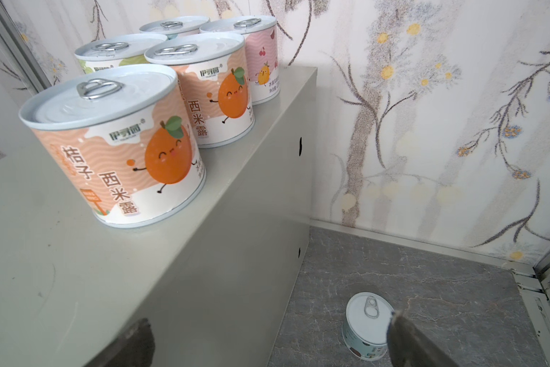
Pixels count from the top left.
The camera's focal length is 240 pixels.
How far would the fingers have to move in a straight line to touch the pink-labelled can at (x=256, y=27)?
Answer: 223 mm.
